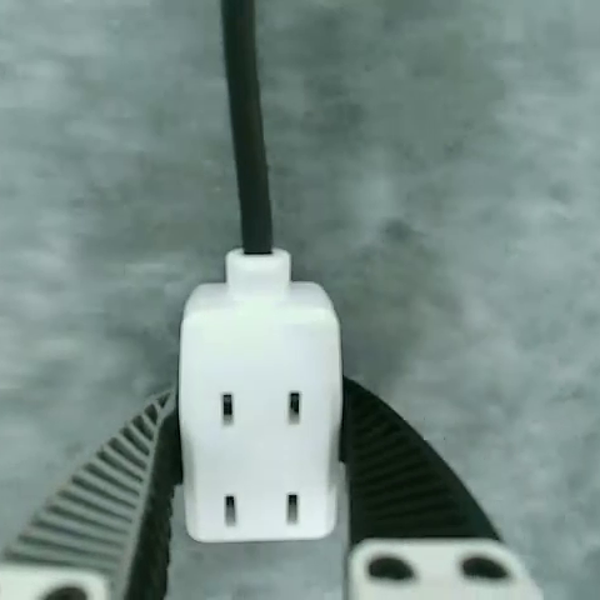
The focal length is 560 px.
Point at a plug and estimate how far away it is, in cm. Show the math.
Location: (259, 384)
Edges: (260, 255), (260, 540)
Size in the image = 540 - 255 = 285 px
Physical size ≈ 5.3 cm
Depth = focal length × physical size / size in the image = 560 × 5.3 / 285 = 10.4 cm
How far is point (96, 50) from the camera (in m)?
0.10
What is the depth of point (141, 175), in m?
0.11
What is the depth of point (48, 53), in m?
0.10
